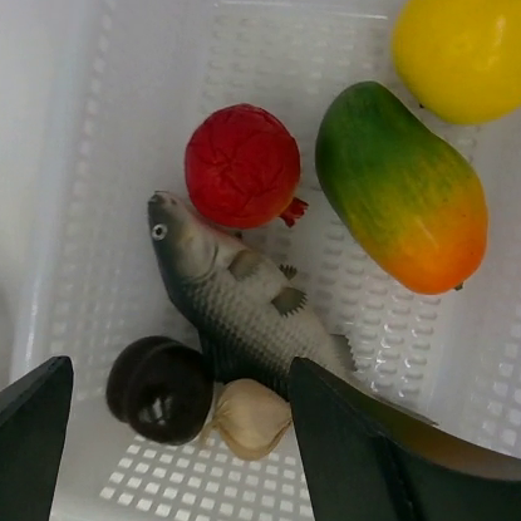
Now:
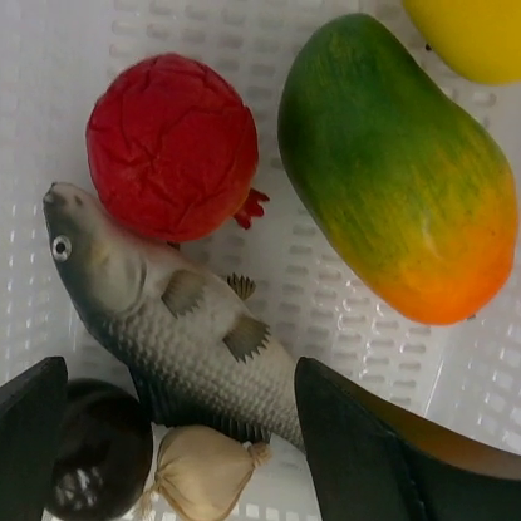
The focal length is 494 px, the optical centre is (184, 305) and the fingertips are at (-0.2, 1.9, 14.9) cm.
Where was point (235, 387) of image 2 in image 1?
[279, 342]
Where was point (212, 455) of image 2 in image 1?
[260, 395]
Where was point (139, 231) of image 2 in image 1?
[216, 219]
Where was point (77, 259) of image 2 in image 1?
[170, 238]
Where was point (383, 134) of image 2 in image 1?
[384, 150]
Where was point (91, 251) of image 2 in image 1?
[180, 233]
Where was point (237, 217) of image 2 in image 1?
[285, 217]
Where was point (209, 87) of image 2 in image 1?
[268, 121]
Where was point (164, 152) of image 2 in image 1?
[238, 158]
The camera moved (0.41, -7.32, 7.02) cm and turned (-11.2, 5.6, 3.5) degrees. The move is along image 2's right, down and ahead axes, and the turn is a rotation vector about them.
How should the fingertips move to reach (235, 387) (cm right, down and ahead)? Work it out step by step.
Same point in image 1: (279, 342)
Lens distortion: small
Corrected for the turn = (279, 342) rotated by (11.2, -5.6, -3.5) degrees = (229, 241)
Disparity in y = 241 − 387 = -146 px
Pixels from centre = 241 − 305 = -64 px
Depth = (focal length × move down − pixels from centre × move ahead) / disparity = (494 × (-7.32) − (-64) × 7.02) / (-146) = (-3616.08 − (-449.28)) / (-146) = -3166.8 / (-146) = 21.7 cm
Right of the camera = (x − centre x) × depth / focal length = (235 − 184) × 21.7 / 494 = 2.2 cm
Down from the camera = (y − centre y) × depth / focal length = (387 − 305) × 21.7 / 494 = 3.6 cm
Offset = (right, down, depth) − fingertips = (2.2, 3.6, 21.7) − (-0.2, 1.9, 14.9) = (2.4, 1.7, 6.8) cm
Is that point where the fingertips would close? no
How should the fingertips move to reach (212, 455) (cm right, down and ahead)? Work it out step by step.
Same point in image 1: (260, 395)
Lens distortion: small
Corrected for the turn = (260, 395) rotated by (11.2, -5.6, -3.5) degrees = (213, 294)
Disparity in y = 294 − 455 = -161 px
Pixels from centre = 294 − 305 = -11 px
Depth = (focal length × move down − pixels from centre × move ahead) / disparity = (494 × (-7.32) − (-11) × 7.02) / (-161) = (-3616.08 − (-77.22)) / (-161) = -3538.86 / (-161) = 22.0 cm
Right of the camera = (x − centre x) × depth / focal length = (212 − 184) × 22.0 / 494 = 1.2 cm
Down from the camera = (y − centre y) × depth / focal length = (455 − 305) × 22.0 / 494 = 6.7 cm
Offset = (right, down, depth) − fingertips = (1.2, 6.7, 22.0) − (-0.2, 1.9, 14.9) = (1.4, 4.8, 7.1) cm
Is that point where the fingertips would close? no
